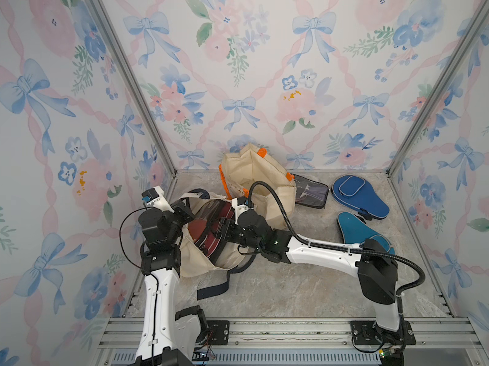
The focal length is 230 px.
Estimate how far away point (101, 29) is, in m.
0.730
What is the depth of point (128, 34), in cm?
76.8
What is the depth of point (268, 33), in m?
0.787
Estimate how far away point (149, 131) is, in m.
1.026
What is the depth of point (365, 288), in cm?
49.2
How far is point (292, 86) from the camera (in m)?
0.926
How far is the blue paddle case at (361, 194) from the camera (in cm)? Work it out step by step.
Real span ~ 28.8 cm
Opposite edges: (333, 180), (389, 209)
Span in the image = sqrt((389 - 333)**2 + (209 - 180)**2) = 63 px
Distance = focal length * real span / span in the image = 230 * 28.8 / 63 = 105.1 cm
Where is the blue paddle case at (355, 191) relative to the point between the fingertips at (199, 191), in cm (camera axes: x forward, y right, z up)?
33.0, 64.0, 0.1
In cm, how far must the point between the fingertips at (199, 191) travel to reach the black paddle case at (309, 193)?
55.1
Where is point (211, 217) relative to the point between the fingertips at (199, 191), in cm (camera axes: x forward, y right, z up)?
11.7, 1.0, -10.1
